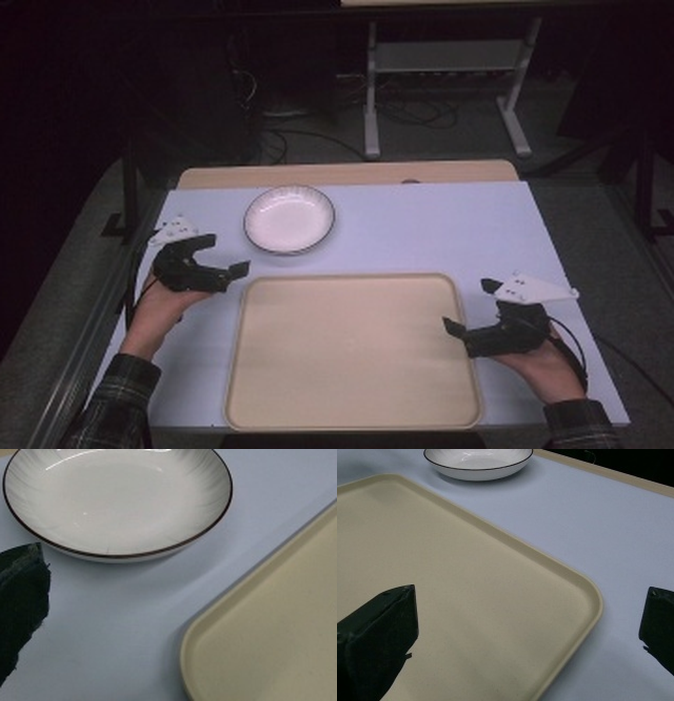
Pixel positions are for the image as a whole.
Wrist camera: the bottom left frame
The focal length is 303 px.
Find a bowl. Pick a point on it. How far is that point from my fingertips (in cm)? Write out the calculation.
Where the fingertips would meet: at (193, 554), depth: about 11.4 cm
Bowl: at (117, 485), depth: about 28.4 cm
Ahead = object depth - fingertip depth = 28.4 - 11.4 = 17.0 cm
Right of the fingertips: about -5.6 cm
Down from the fingertips: about -5.3 cm
Straight-line distance = sqrt(ahead^2 + right^2 + down^2) = sqrt(17.0^2 + (-5.6)^2 + (-5.3)^2) = 18.7 cm
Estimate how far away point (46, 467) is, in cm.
26.9
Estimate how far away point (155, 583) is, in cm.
22.0
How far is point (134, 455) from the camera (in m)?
0.307
